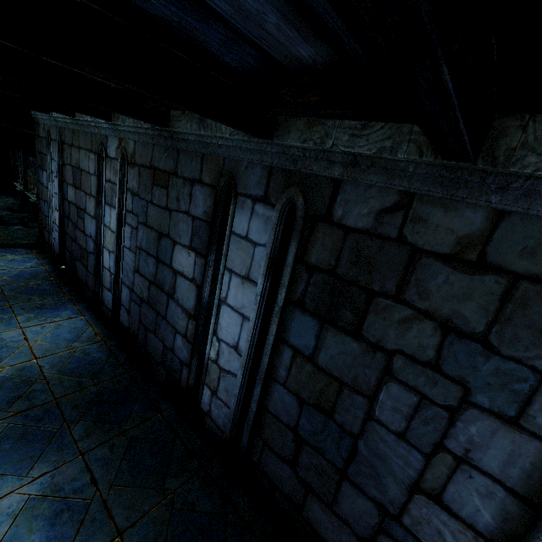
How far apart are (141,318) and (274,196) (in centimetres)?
373

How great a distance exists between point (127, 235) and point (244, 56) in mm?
4315

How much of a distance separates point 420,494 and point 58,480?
3.85 metres

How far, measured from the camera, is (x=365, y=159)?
2115 millimetres

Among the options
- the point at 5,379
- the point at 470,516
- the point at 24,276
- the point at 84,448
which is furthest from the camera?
the point at 24,276

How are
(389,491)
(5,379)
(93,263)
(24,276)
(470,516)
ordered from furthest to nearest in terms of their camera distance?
1. (24,276)
2. (93,263)
3. (5,379)
4. (389,491)
5. (470,516)

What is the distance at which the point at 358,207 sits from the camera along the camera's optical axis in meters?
2.28

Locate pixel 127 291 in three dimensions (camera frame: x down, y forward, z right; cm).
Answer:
(41, 531, -281)

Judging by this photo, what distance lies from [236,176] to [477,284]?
2.51 metres

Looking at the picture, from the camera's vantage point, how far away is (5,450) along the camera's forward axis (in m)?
3.31

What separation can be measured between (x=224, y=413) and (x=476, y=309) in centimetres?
327

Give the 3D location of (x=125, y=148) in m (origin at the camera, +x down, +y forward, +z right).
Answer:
(-2.15, 4.76, -2.55)

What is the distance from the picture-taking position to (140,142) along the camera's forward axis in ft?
14.5

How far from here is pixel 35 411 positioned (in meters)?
3.85

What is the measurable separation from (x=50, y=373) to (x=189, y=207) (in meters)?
3.70

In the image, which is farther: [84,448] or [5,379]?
[5,379]

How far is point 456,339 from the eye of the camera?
194cm

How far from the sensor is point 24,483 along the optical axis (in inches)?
120

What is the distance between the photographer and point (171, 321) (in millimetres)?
4379

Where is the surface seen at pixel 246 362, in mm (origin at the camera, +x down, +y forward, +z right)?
(1128, 3357, -299)

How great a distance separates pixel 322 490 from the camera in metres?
2.82

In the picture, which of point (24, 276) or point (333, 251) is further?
point (24, 276)

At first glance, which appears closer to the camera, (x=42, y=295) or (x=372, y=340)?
(x=372, y=340)
